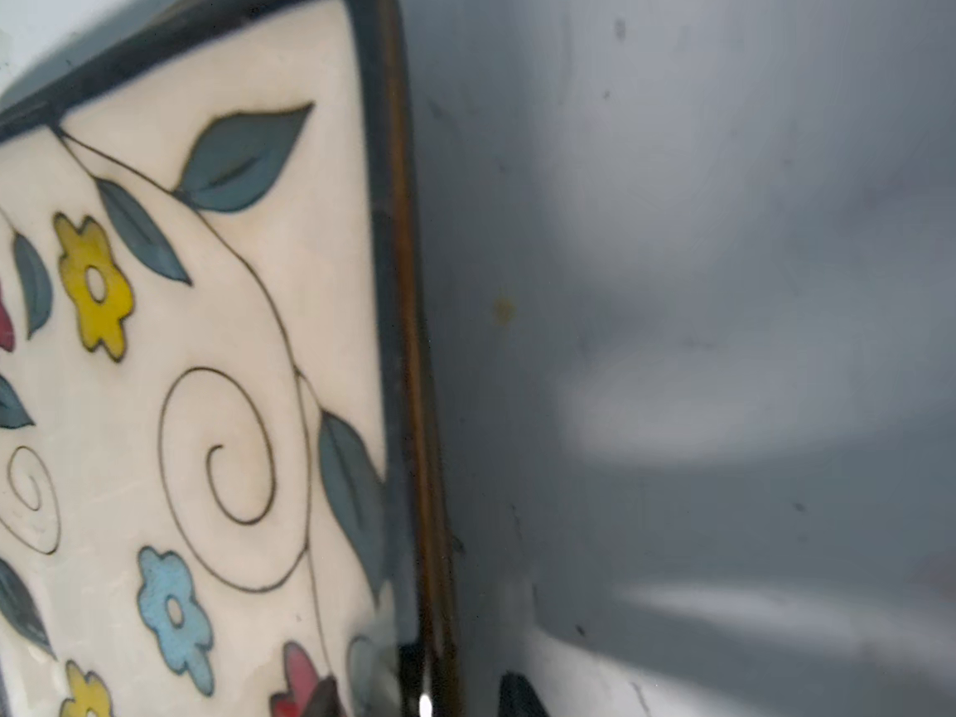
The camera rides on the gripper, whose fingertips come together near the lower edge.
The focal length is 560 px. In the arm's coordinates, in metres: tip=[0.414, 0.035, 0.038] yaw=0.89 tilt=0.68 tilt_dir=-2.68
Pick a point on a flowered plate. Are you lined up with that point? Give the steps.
Flowered plate: at (156, 399)
Going straight down, the gripper lands at: (410, 700)
Gap right in the image ≈ -0.071 m
Gap up in the image ≈ 0.039 m
Image right, in the arm's axes = (cos(yaw), sin(yaw)) = (cos(0.89), sin(0.89)) = (0.629, 0.777)
Image up, in the arm's axes = (-sin(yaw), cos(yaw)) = (-0.777, 0.629)
Move = gap right × image right + gap up × image up = -0.071 × (0.629, 0.777) + 0.039 × (-0.777, 0.629) = (-0.075, -0.031) m
New position = tip + move = (0.414, 0.035) + (-0.075, -0.031) = (0.339, 0.004) m
Length of the move = √((-0.075)² + (-0.031)²) = 0.081 m
Lined up (within 0.02 m)? 0.081 ≥ 0.02, so no
